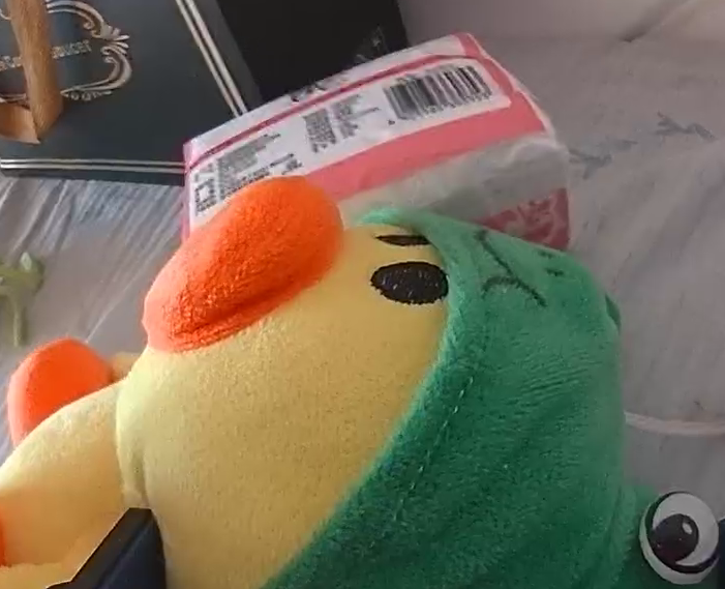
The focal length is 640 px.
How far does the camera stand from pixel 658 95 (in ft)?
0.790

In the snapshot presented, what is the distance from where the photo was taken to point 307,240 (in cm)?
10.8

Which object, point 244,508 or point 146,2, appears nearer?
point 244,508

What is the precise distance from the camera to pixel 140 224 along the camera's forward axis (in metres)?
0.296

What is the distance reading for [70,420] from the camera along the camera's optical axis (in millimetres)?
127

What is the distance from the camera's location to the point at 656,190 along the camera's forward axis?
21.0cm

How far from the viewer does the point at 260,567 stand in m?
0.090

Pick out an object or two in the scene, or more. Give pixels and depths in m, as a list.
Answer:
- pink-and-white tissue pack (385, 143): 0.181 m
- green frog hood (457, 505): 0.087 m

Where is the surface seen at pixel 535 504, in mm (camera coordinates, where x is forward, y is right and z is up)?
(88, 25, -31)

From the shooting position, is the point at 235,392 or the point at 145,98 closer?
the point at 235,392

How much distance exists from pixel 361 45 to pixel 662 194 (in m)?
0.147

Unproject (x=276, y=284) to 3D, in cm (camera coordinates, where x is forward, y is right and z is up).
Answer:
(10.6, -1.4, 0.2)

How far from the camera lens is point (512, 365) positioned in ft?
0.300

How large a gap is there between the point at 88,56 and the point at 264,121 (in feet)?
0.336

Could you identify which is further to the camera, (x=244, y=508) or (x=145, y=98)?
(x=145, y=98)

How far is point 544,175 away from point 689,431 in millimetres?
83

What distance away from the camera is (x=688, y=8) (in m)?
0.246

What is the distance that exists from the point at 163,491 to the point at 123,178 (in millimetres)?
255
